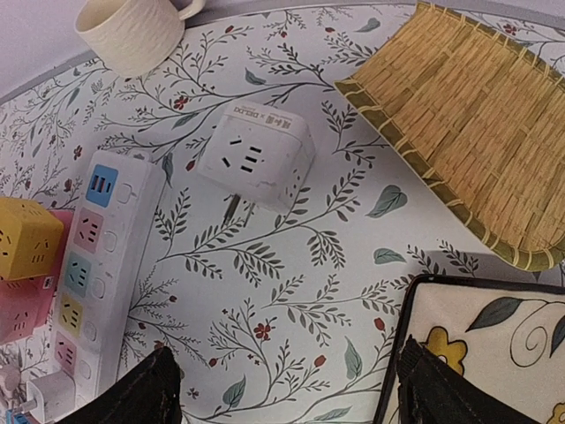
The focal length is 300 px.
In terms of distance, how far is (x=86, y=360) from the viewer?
20.7 centimetres

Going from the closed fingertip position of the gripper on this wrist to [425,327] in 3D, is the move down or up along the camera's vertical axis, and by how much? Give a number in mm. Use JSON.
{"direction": "down", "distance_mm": 25}

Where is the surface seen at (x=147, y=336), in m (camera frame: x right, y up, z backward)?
(-0.119, -0.110, -0.230)

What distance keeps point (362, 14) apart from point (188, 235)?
10.15 inches

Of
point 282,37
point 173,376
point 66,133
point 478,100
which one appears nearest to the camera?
point 173,376

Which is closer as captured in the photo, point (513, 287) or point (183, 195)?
point (513, 287)

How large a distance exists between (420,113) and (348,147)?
0.06 metres

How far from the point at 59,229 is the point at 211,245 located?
0.518ft

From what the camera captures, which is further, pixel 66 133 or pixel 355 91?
pixel 66 133

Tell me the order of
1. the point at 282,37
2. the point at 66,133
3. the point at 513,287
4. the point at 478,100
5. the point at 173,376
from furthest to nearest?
the point at 66,133, the point at 282,37, the point at 478,100, the point at 513,287, the point at 173,376

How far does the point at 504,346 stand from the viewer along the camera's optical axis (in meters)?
0.16

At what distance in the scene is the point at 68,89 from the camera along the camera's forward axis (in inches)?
12.56

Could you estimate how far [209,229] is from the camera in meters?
0.23

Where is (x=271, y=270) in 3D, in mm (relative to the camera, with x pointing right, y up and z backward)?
(-9, -44, -217)

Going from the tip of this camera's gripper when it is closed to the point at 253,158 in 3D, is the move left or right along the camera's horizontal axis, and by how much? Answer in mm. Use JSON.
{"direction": "left", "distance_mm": 19}

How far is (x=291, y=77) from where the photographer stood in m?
0.24

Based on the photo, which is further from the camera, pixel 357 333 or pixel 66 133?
pixel 66 133

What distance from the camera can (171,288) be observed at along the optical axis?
232mm

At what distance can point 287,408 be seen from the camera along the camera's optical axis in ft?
0.64

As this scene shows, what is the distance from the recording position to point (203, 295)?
0.739 ft

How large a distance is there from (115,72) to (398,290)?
35.5cm

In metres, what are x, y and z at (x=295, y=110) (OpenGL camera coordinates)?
(0.009, 0.080, -0.235)

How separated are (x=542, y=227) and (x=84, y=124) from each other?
1.497ft

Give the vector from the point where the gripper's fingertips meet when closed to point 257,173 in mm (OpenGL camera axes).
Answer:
(-17, 73, -77)

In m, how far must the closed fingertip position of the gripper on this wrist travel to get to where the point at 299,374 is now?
0.13

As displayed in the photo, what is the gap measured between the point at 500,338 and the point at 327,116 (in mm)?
215

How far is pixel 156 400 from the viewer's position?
7.8cm
